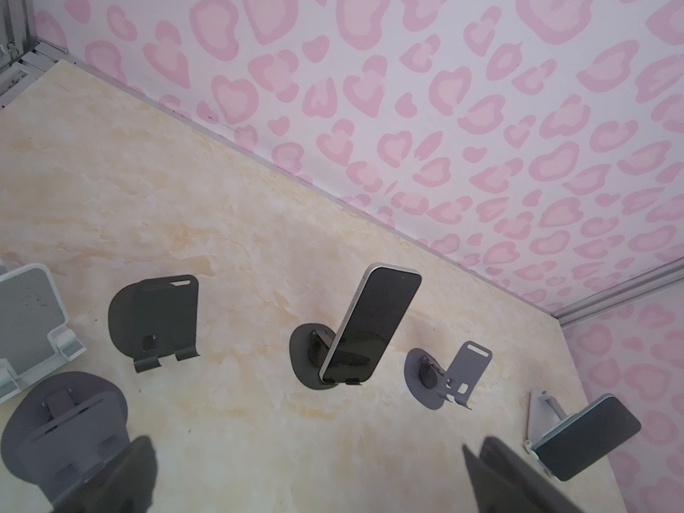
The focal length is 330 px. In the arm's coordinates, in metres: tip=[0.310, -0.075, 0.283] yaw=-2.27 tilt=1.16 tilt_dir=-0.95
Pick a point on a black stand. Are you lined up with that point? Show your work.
Black stand: at (303, 350)
Going straight down, the gripper lands at: (155, 503)
Gap right in the picture ≈ 0.139 m
Gap up in the picture ≈ 0.156 m
Picture right, in the arm's axes = (cos(yaw), sin(yaw)) = (cos(-2.27), sin(-2.27)) = (-0.644, -0.765)
Picture up, in the arm's axes = (-sin(yaw), cos(yaw)) = (0.765, -0.644)
Move = gap right × picture right + gap up × picture up = 0.139 × (-0.644, -0.765) + 0.156 × (0.765, -0.644) = (0.030, -0.207) m
New position = tip + move = (0.310, -0.075) + (0.030, -0.207) = (0.340, -0.282) m
Distance to move = √(0.030² + (-0.207)²) = 0.209 m
Lined up (within 0.02 m)? 0.209 ≥ 0.02, so no
